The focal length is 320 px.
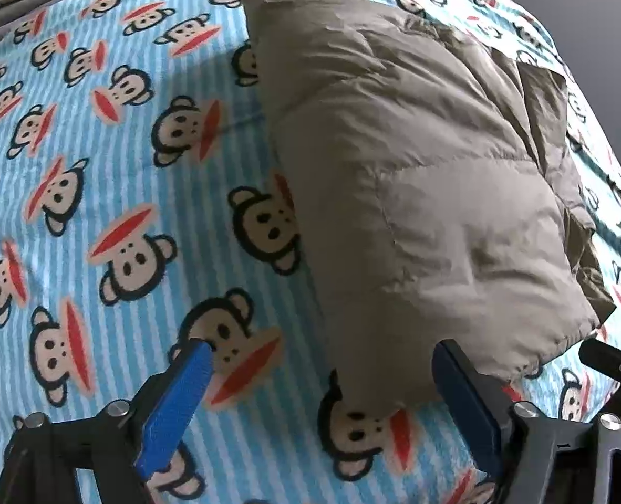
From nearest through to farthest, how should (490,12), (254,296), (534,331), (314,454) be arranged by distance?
1. (534,331)
2. (314,454)
3. (254,296)
4. (490,12)

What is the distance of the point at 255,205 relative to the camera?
0.265 meters

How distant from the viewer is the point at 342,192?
177 mm

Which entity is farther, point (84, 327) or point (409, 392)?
point (84, 327)

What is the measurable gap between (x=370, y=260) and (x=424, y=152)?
71mm

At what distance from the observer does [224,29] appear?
32.1cm

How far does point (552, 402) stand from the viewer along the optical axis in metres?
0.202

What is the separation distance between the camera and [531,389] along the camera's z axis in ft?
0.668

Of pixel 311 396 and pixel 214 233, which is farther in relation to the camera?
pixel 214 233

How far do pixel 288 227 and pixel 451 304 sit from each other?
149mm

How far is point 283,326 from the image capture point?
233mm

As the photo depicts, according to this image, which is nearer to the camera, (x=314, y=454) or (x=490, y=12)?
(x=314, y=454)

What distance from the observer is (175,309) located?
0.748 feet

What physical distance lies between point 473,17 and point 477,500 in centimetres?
71.1

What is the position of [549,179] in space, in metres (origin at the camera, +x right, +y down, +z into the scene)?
(0.178, -0.055, 0.191)

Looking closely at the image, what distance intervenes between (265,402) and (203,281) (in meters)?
0.101

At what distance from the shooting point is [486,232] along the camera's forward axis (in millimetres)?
165

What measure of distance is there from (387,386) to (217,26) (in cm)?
41.8

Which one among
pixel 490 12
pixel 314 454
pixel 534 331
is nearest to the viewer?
pixel 534 331

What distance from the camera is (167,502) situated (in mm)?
158

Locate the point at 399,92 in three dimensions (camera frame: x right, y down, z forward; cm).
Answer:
(5.4, -10.0, 18.0)

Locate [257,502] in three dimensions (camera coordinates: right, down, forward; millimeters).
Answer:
(-37, 165, 166)

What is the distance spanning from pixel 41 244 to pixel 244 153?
213 millimetres
